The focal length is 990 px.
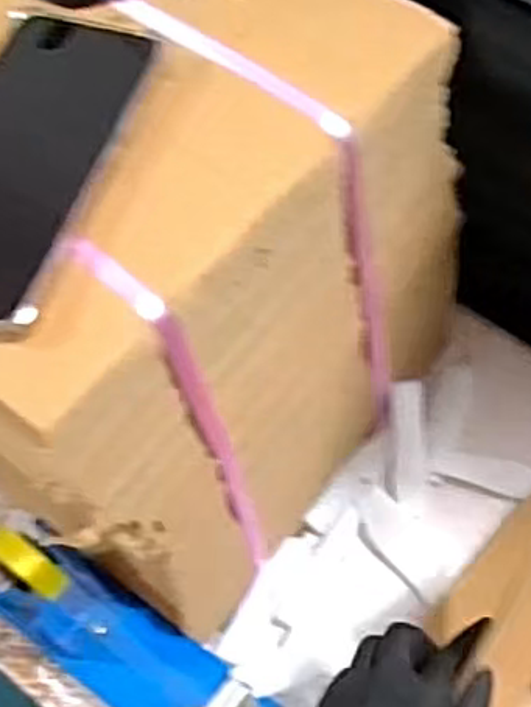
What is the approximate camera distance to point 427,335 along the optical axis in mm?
680

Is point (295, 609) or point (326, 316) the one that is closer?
point (326, 316)

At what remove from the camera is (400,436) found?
65.6 centimetres

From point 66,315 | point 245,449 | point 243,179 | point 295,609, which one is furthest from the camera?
point 295,609

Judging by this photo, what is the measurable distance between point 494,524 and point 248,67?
1.115 ft

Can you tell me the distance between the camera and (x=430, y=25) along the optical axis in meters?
0.48

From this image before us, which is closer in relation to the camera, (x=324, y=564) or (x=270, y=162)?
(x=270, y=162)

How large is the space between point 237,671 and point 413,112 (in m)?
0.34

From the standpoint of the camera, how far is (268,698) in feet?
1.86

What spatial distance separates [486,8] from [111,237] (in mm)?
267

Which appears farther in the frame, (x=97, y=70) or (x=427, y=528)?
(x=427, y=528)

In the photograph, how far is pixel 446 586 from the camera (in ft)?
2.06

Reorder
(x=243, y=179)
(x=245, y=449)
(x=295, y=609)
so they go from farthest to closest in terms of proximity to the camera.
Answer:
1. (x=295, y=609)
2. (x=245, y=449)
3. (x=243, y=179)

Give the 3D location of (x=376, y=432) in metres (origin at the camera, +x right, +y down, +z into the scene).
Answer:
(0.075, 0.054, 0.664)

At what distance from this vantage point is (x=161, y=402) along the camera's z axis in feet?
1.47

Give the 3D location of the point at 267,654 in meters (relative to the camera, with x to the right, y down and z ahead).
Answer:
(0.001, 0.189, 0.613)

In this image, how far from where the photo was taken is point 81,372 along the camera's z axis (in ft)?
1.31

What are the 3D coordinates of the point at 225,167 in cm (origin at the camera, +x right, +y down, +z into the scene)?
(-1.7, -8.2, 45.2)

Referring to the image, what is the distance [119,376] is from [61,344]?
25mm

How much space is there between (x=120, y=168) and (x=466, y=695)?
29.1cm

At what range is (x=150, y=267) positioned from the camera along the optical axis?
1.391ft

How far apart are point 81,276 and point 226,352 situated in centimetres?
8.2

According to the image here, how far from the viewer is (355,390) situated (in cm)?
61.8
